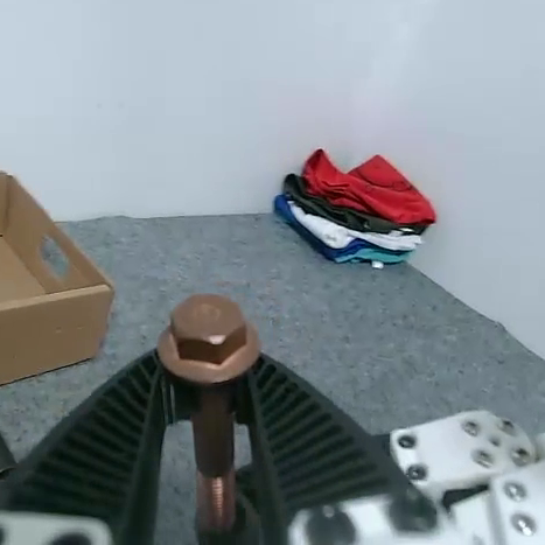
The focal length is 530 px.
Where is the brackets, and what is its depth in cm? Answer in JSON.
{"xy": [439, 455], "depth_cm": 14.8}
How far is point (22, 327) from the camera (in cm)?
33.7
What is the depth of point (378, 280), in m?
0.695
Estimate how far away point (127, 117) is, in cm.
56.1
